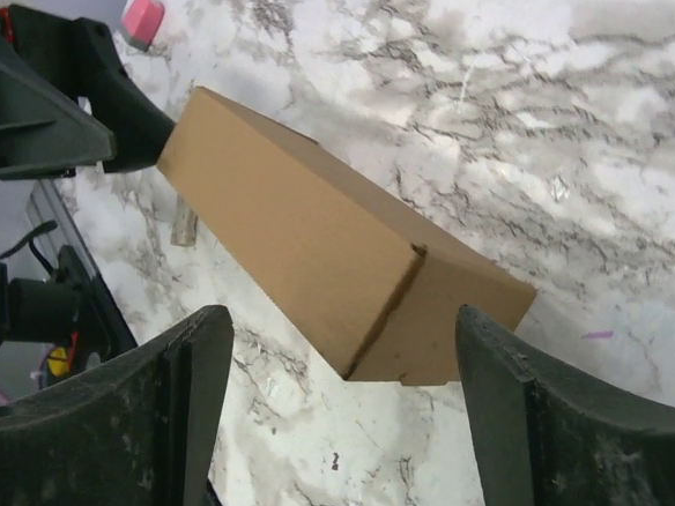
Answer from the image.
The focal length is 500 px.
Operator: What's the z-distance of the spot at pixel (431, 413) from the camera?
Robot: 0.240 meters.
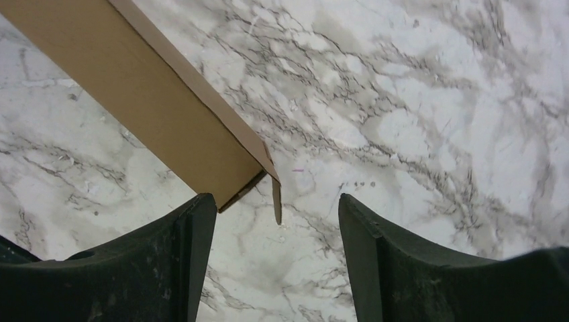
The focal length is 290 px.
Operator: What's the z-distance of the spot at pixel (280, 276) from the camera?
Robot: 0.321 meters.
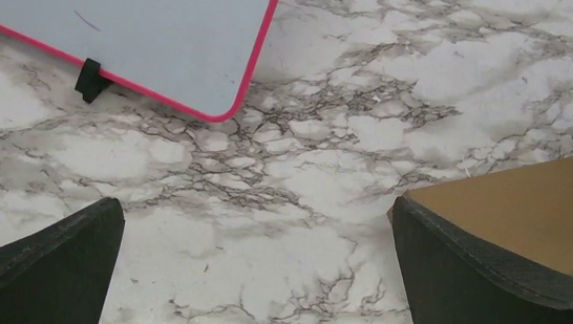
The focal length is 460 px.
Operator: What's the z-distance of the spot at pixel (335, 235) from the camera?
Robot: 0.391 meters.
